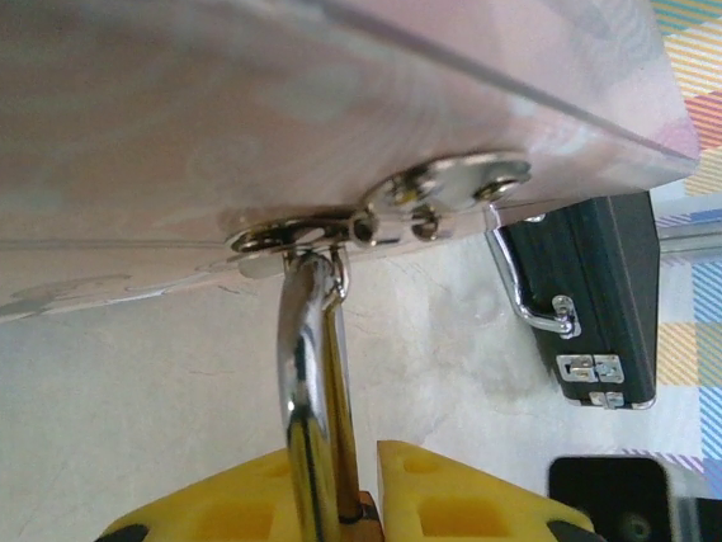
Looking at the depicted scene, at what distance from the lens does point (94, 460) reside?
0.120m

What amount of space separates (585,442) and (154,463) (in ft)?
1.468

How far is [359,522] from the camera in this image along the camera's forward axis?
0.070 m

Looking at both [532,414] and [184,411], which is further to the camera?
[532,414]

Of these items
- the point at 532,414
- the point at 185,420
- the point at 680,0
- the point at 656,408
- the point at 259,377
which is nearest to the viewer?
the point at 185,420

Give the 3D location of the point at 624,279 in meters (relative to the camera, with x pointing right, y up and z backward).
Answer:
(0.164, -0.006, -0.316)

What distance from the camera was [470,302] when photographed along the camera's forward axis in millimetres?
299

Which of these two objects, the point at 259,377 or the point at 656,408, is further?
the point at 656,408

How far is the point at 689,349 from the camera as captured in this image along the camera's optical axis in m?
0.669

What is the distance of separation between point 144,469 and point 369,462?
0.340 ft

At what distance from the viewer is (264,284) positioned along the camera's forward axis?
0.559 feet

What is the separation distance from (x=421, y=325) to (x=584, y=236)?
0.121 m

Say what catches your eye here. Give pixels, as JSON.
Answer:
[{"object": "hasp", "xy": [321, 235]}]

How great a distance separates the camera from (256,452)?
161 mm

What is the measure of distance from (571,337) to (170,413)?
0.281 m

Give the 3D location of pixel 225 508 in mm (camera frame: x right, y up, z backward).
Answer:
(-19, -34, -69)

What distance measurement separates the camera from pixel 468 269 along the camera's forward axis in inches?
11.86

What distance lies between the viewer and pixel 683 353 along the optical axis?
2.200ft
